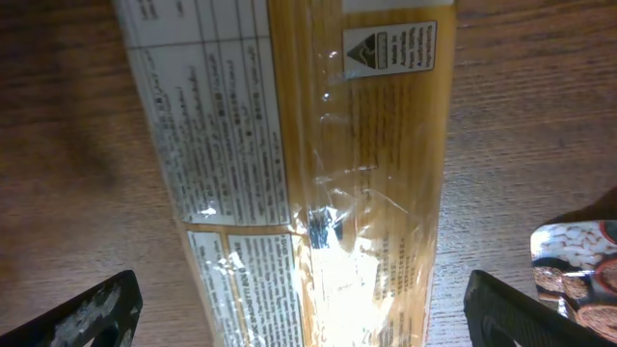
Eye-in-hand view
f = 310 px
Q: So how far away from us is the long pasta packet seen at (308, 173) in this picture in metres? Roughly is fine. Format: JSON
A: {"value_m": 0.08}
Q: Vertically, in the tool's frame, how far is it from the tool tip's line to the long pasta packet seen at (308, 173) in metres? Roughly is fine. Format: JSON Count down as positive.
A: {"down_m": -0.04}
